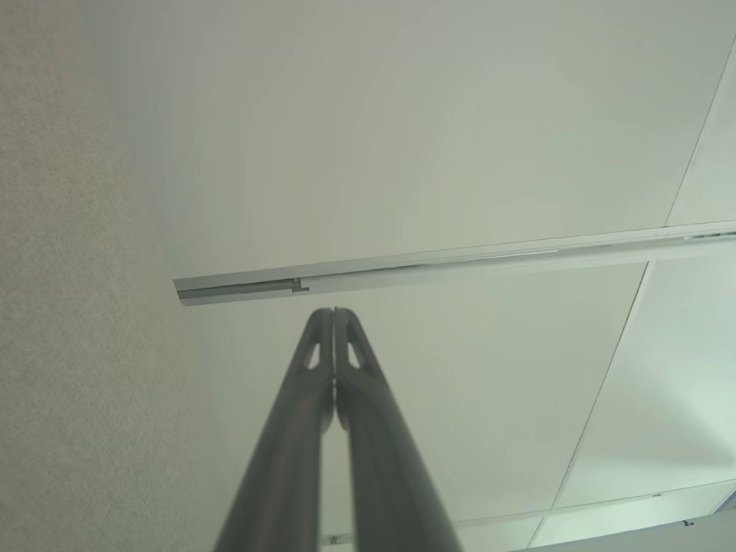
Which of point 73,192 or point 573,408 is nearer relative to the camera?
point 73,192

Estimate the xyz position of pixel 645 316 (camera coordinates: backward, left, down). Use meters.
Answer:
(-0.971, -0.699, 0.102)

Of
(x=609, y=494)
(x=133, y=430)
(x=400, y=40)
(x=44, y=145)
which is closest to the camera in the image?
(x=44, y=145)

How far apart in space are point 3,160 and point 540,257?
0.864 m

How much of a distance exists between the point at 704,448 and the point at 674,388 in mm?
285

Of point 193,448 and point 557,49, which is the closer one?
point 193,448

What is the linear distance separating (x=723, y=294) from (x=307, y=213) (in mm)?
1067

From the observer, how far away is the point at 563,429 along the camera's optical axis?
3.717ft

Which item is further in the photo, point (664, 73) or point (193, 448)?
point (664, 73)

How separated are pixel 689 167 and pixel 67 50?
100.4 centimetres

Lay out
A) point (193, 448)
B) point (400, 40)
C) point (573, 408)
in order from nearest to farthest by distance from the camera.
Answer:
point (193, 448) < point (400, 40) < point (573, 408)

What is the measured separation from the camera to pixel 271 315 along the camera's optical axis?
0.793 m

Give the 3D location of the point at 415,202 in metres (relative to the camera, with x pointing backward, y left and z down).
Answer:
(-0.717, -0.090, -0.137)

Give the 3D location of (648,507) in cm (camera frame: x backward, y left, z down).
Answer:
(-132.4, -100.5, 82.9)

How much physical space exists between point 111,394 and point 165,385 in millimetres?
86

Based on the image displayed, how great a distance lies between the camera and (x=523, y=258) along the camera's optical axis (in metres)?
0.827

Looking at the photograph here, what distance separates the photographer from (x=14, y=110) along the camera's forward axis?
6.91 inches

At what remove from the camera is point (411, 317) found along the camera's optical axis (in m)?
0.850

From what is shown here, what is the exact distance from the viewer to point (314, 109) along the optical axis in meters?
0.606

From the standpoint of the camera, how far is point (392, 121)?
63.8 centimetres

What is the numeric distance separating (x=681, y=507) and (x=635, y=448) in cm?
44.9

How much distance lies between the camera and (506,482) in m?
1.169

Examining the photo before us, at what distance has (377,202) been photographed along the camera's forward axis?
0.702 m
